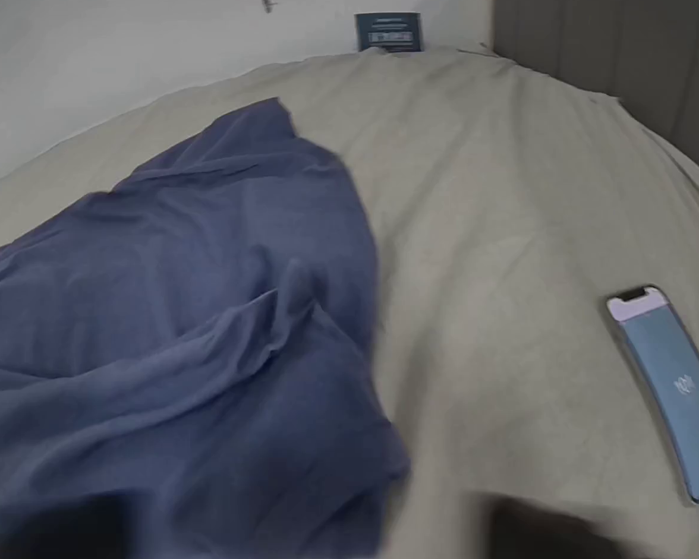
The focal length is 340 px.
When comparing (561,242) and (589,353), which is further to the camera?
(561,242)

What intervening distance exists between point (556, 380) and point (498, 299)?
6.0 cm

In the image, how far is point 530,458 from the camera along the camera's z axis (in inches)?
4.97

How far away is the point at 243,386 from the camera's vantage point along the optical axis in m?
0.19

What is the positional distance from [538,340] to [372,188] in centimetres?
18.7

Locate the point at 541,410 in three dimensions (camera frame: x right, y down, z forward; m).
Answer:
(0.097, 0.059, 0.143)

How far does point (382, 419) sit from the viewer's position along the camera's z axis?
148mm

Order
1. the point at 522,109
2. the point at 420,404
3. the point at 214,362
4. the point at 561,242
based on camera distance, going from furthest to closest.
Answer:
the point at 522,109 > the point at 561,242 > the point at 214,362 > the point at 420,404

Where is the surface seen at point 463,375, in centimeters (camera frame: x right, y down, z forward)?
(5.9, 4.6, 16.1)

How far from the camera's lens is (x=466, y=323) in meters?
0.18

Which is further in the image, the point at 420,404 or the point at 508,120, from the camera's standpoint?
the point at 508,120

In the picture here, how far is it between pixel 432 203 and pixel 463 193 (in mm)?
33

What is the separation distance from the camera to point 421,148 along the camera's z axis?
34.7cm

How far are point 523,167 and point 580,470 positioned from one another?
280mm

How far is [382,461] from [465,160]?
292mm

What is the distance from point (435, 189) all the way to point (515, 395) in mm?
188

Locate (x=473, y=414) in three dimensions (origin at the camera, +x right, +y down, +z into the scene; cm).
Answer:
(6.1, 6.1, 14.5)

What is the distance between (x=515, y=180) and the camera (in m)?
0.29

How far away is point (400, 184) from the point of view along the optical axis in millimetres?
294

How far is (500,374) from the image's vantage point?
159 mm

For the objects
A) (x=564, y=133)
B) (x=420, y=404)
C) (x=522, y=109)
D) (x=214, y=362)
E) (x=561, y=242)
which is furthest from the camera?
(x=522, y=109)

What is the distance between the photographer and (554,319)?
0.18 meters
